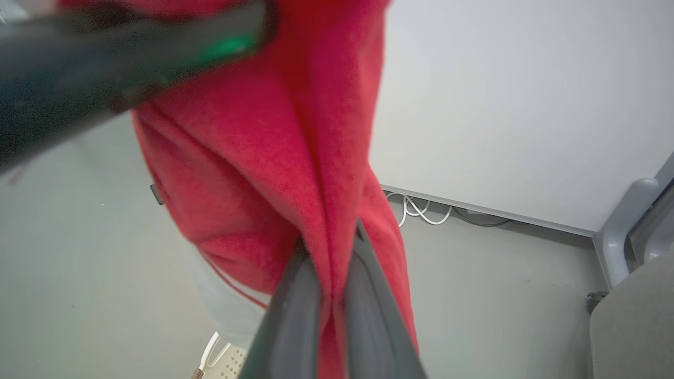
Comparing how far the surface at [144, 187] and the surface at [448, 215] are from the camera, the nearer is the surface at [448, 215].
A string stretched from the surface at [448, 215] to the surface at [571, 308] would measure 33.5 centimetres.
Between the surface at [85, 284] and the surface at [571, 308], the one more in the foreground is the surface at [571, 308].
